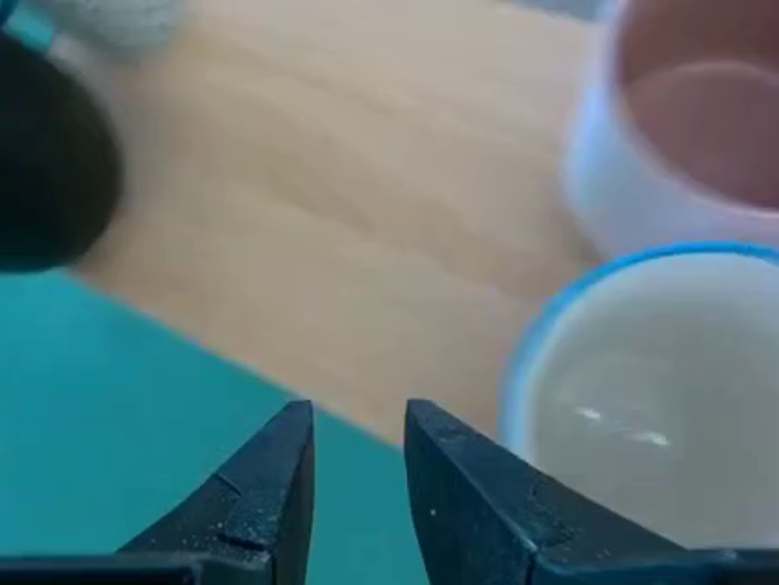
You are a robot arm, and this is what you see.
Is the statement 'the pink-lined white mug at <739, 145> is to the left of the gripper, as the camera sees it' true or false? false
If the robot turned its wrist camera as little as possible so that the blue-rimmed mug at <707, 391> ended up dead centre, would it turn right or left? right
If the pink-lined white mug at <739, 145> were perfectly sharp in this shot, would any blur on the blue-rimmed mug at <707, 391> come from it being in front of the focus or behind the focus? in front of the focus
